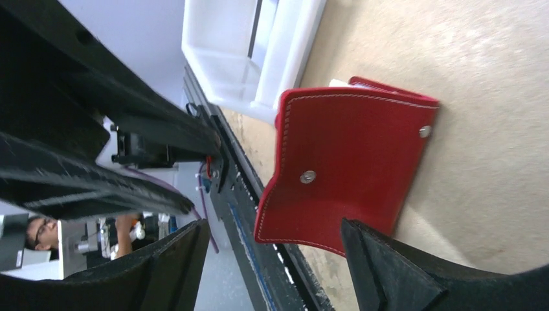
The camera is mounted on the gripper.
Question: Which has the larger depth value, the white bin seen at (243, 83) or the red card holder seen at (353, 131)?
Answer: the white bin

